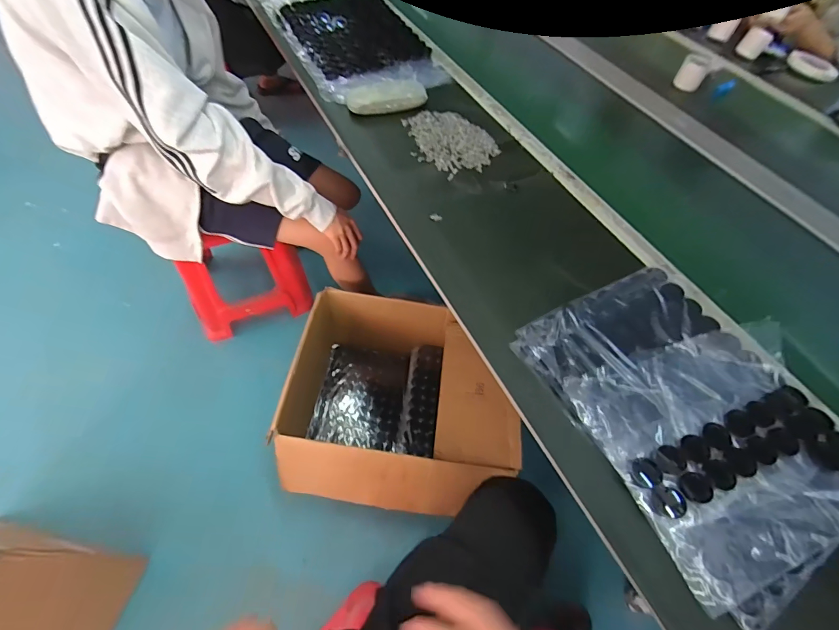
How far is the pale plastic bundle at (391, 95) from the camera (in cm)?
78.1
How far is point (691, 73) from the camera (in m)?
0.913
